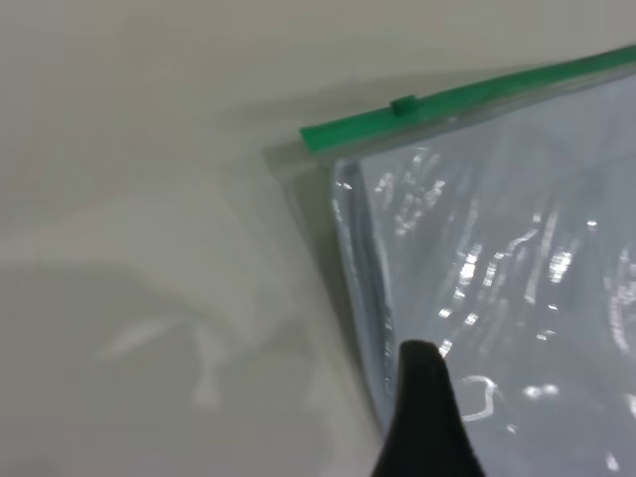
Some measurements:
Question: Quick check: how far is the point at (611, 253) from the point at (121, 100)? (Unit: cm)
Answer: Roughly 24.1 cm.

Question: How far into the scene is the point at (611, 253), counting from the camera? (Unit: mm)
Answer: About 309 mm.

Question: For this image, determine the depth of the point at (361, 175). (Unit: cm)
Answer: Somewhere near 25.1 cm.

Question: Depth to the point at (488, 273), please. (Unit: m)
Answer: I'd say 0.277 m.

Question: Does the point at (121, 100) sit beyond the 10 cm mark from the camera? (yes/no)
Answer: Yes.

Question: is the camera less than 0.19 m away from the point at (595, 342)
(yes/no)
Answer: No.

